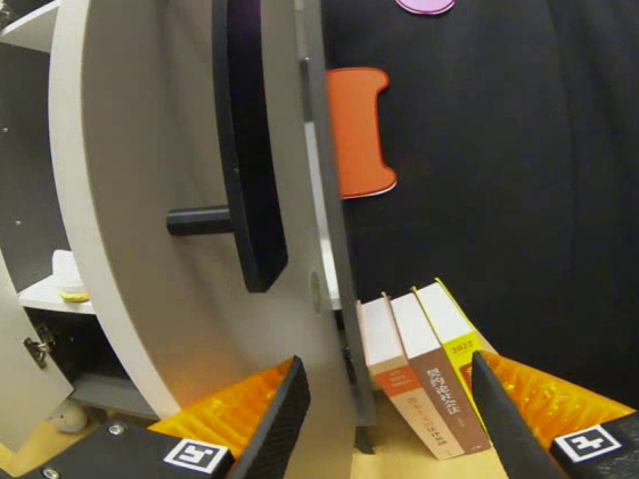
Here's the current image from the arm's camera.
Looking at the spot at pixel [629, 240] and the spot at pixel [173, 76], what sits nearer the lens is the spot at pixel [173, 76].
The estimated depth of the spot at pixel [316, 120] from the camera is 34 cm.
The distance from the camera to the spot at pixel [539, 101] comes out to 73 cm.
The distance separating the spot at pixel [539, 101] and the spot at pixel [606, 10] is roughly 35 cm.
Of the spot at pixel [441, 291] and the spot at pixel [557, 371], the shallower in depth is the spot at pixel [441, 291].
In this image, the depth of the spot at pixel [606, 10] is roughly 51 cm.
